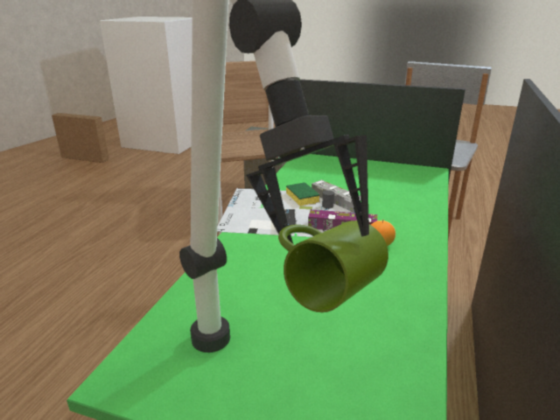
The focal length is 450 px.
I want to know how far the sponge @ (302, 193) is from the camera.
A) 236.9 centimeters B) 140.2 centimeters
B
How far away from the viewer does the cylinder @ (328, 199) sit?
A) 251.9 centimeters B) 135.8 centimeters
B
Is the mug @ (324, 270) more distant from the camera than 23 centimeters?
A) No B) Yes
B
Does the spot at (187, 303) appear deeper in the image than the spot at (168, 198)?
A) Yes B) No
B
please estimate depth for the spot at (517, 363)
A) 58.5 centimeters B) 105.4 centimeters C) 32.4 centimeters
B
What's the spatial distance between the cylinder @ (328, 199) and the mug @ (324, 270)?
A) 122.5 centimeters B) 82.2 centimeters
B
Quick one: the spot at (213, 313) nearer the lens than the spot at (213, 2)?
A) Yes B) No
B
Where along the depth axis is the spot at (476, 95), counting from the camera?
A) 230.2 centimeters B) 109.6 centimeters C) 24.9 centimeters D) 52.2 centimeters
A
